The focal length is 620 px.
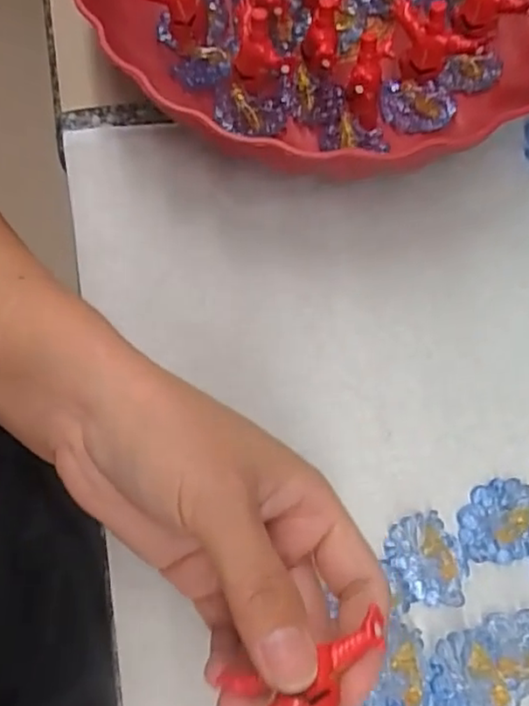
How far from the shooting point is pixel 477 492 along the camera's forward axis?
0.257 metres

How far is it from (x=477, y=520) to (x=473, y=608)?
3.5 centimetres

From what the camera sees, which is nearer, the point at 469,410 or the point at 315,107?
the point at 469,410

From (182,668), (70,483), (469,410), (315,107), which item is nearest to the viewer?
(70,483)

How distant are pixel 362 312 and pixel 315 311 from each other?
0.072 feet

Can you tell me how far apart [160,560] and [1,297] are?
109mm

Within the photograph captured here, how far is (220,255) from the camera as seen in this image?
0.949ft

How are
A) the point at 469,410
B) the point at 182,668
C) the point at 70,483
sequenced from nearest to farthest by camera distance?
the point at 70,483 < the point at 182,668 < the point at 469,410

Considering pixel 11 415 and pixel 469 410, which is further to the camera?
pixel 469 410

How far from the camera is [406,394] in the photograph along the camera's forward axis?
0.274 meters

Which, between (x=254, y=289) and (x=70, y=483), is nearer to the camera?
(x=70, y=483)

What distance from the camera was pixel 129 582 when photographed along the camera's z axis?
0.240m

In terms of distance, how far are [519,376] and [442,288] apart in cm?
5.3

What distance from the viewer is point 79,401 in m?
0.190

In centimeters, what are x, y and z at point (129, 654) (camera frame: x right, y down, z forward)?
(-5.4, 12.0, 23.4)

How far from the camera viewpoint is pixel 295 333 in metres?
0.278

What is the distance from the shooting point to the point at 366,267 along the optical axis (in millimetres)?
291

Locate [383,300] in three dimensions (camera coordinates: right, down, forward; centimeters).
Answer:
(5.4, -2.3, 28.8)

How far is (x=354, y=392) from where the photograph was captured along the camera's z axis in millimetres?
272

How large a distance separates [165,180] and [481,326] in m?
0.163

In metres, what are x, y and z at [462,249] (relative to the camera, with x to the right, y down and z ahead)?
(0.093, -0.048, 0.299)

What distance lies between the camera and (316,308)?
11.15 inches

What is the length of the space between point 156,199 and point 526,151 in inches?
7.08
